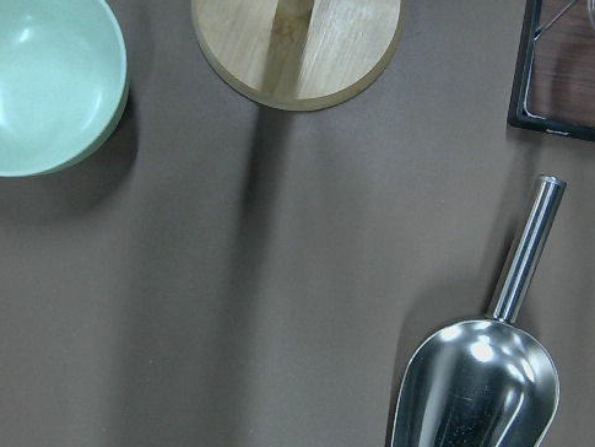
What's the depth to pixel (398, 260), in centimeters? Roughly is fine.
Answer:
I'd estimate 39 centimeters.
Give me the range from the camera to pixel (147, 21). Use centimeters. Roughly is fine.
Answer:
Approximately 41 centimeters.
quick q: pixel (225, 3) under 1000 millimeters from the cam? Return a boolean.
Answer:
true
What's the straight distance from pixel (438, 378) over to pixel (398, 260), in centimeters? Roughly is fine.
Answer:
Just about 8 centimeters.
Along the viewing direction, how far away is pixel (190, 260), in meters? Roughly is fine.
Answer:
0.39 meters, roughly.
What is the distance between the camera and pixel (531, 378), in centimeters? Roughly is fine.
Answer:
Its depth is about 34 centimeters.
